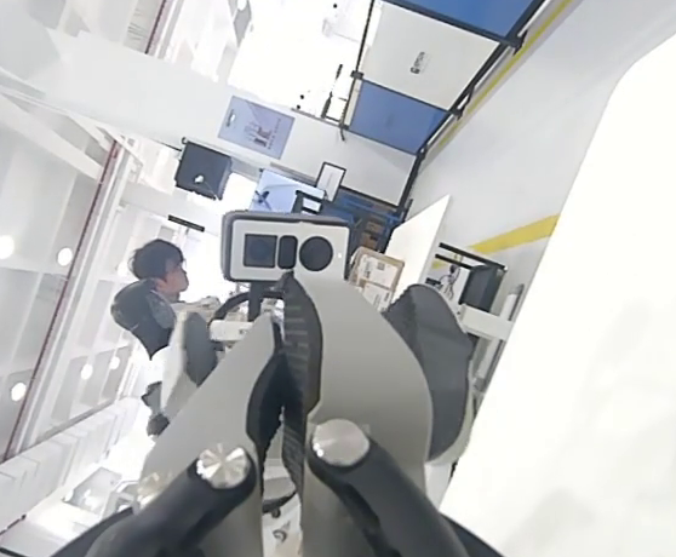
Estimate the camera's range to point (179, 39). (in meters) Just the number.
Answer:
5.473
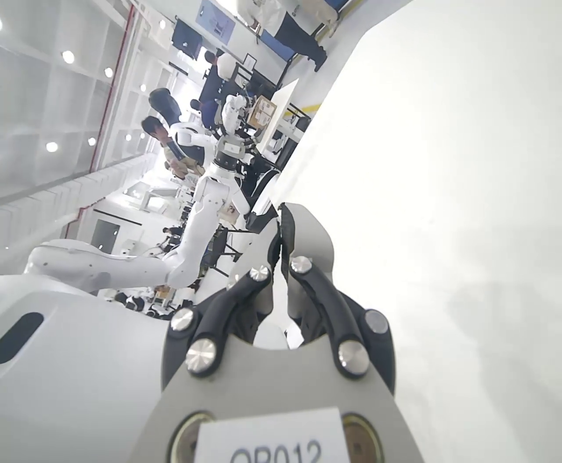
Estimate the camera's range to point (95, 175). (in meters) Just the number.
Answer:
4.593
